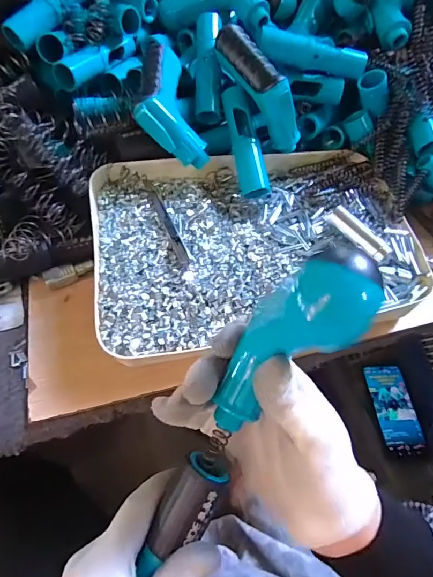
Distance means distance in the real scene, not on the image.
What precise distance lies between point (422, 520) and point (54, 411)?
29.8 centimetres

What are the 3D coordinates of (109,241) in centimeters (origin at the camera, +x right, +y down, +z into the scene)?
(-10.7, -4.7, 39.0)

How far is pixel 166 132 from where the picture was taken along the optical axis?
0.392 meters

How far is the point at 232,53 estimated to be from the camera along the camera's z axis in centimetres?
41.7

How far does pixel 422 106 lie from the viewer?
1.437 feet

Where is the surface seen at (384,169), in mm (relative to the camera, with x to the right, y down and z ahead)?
(192, -136, 449)

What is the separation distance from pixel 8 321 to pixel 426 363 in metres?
0.582

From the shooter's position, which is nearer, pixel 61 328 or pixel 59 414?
pixel 59 414

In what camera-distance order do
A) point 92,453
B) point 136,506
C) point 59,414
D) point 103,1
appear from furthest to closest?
point 92,453, point 103,1, point 59,414, point 136,506

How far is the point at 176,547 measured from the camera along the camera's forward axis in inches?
9.53

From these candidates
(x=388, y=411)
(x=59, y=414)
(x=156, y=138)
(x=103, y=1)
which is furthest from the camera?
(x=388, y=411)

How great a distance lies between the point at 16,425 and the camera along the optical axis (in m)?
0.348

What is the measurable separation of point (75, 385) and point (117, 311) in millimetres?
84

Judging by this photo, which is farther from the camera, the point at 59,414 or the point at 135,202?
the point at 135,202

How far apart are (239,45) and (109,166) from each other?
0.190m

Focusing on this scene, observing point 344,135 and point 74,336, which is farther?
point 344,135

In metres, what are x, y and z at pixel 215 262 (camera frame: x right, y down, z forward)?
(-0.001, -0.025, 0.384)

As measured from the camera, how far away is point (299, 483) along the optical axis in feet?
0.741

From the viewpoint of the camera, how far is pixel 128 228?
0.404 metres

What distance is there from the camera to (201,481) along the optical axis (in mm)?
242

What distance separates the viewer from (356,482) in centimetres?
23.4

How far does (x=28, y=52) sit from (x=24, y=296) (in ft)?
0.855

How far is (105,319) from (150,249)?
3.31 inches
